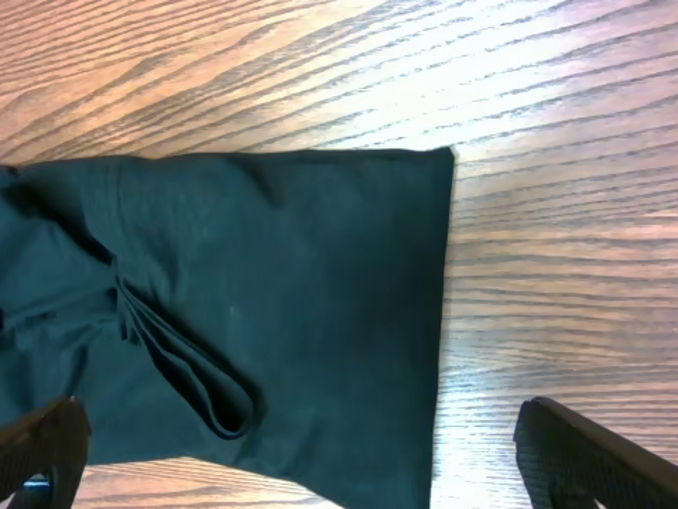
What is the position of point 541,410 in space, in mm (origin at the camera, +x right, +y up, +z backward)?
(38, -29, -89)

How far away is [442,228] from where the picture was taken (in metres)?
0.24

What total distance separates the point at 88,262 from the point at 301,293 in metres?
0.14

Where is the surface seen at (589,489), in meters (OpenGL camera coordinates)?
(0.040, -0.038, -0.077)

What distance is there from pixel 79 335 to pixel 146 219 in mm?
110

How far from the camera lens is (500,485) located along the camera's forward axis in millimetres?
260

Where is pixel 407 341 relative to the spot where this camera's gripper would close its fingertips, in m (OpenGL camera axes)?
(0.045, -0.013, -0.160)

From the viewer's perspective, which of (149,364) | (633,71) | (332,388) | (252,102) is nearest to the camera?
(633,71)

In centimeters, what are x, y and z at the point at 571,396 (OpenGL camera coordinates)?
(11.7, -7.2, -24.1)

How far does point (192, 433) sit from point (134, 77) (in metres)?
0.23

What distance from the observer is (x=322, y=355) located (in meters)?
0.27

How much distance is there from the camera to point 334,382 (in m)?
0.27

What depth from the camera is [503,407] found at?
0.25 meters

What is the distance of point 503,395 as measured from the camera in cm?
24.9

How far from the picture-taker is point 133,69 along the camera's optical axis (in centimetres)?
26.3

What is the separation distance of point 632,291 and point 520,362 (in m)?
0.06

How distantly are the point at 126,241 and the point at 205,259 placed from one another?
5.2cm

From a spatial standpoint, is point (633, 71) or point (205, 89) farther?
point (205, 89)

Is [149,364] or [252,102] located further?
[149,364]

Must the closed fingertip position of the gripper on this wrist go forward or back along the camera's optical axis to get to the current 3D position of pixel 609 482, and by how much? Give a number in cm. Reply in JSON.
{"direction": "back", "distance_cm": 2.4}

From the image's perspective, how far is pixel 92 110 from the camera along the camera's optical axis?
27.6 cm

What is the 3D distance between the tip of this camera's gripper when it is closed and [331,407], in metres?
0.19

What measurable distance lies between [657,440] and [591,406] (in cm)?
3.2

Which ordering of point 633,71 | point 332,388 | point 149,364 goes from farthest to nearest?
1. point 149,364
2. point 332,388
3. point 633,71

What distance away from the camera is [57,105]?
0.28 metres

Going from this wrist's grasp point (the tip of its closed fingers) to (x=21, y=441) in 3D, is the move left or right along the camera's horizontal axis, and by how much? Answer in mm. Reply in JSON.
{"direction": "left", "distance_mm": 43}
